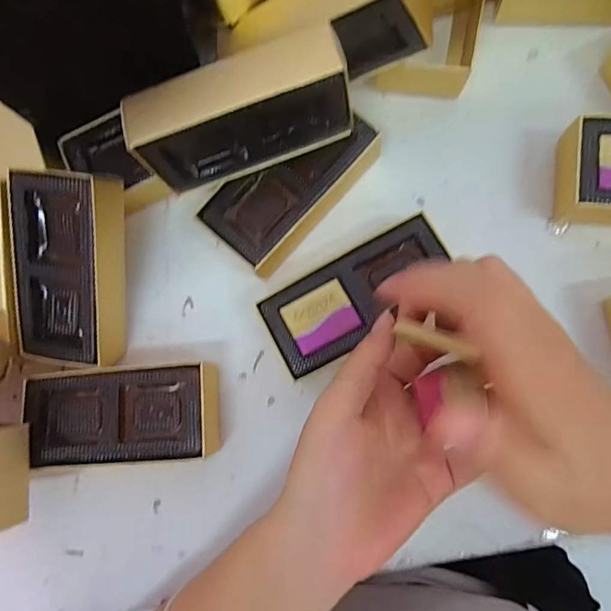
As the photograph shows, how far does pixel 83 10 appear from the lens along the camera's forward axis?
25.5cm

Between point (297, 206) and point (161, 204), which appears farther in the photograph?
point (161, 204)

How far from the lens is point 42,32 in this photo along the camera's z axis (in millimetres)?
245

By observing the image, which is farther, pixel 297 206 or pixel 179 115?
pixel 297 206

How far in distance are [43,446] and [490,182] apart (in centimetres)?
32.3

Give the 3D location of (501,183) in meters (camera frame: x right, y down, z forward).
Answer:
(0.126, -0.078, 0.279)

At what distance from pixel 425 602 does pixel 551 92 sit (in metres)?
0.36

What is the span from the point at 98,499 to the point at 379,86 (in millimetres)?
337

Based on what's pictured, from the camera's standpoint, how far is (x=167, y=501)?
280 millimetres

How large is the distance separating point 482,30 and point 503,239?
0.477 feet

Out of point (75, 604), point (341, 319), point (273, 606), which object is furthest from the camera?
point (75, 604)

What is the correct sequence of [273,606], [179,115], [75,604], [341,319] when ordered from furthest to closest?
[75,604] > [341,319] > [179,115] > [273,606]

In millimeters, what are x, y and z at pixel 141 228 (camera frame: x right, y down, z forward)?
(-116, -54, 305)

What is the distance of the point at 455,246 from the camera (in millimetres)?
280

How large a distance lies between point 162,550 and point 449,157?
31.4 cm

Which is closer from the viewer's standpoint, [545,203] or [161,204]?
[545,203]

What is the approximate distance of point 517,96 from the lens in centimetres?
28.3

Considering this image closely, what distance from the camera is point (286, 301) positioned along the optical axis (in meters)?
0.26

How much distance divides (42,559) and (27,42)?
0.32 meters

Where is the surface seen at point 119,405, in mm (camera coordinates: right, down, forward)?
(-113, 61, 263)

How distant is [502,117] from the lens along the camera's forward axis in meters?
0.28

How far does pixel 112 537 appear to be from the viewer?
283 mm

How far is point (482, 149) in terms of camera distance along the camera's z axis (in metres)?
0.28
